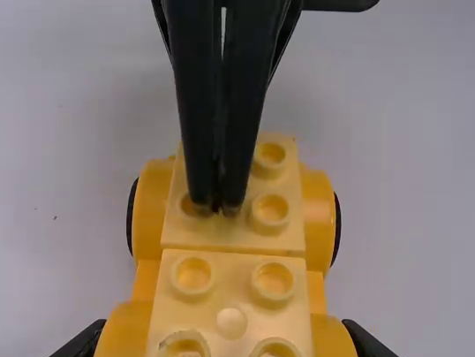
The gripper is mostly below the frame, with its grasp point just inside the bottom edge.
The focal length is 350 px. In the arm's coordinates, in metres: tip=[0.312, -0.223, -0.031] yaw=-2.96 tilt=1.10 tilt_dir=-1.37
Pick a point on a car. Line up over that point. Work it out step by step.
Car: at (233, 301)
Where the gripper would land: (220, 340)
Gap right in the image ≈ 0.005 m
Gap up in the image ≈ -0.002 m
Image right, in the arm's axes = (cos(yaw), sin(yaw)) = (cos(-2.96), sin(-2.96)) = (-0.984, -0.181)
Image up, in the arm's axes = (-sin(yaw), cos(yaw)) = (0.181, -0.984)
Move = gap right × image right + gap up × image up = 0.005 × (-0.984, -0.181) + (-0.002) × (0.181, -0.984) = (-0.005, 0.001) m
Target = tip + move = (0.312, -0.223) + (-0.005, 0.001) = (0.307, -0.222) m
Distance to move = √((-0.005)² + 0.001²) = 0.005 m
Already lined up (within 0.02 m)? 0.005 < 0.02, so yes
